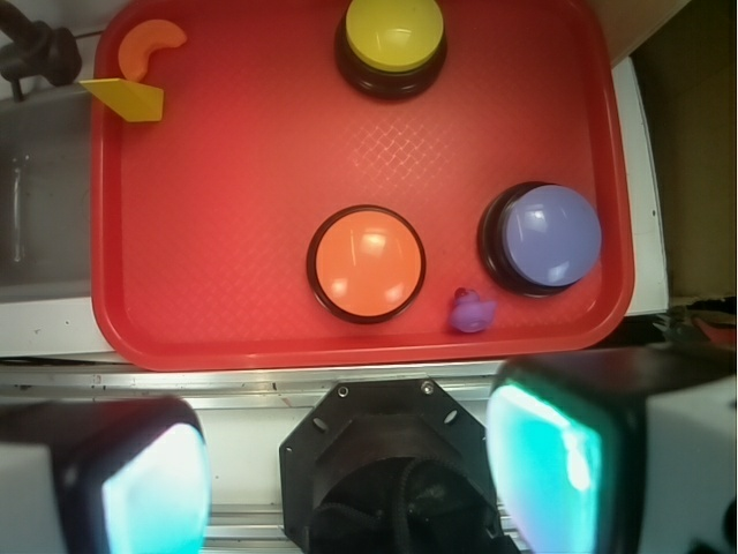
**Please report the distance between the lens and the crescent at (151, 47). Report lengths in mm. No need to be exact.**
about 286 mm

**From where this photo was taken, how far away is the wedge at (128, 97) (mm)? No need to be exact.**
about 264 mm

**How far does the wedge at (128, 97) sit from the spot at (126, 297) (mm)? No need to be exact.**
about 150 mm

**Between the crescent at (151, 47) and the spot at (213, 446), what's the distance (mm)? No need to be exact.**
about 319 mm

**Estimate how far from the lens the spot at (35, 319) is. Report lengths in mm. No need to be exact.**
about 300 mm

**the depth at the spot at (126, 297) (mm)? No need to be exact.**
about 293 mm

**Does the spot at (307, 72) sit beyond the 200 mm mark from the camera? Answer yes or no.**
yes

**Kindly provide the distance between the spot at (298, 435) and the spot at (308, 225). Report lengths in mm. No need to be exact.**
about 159 mm

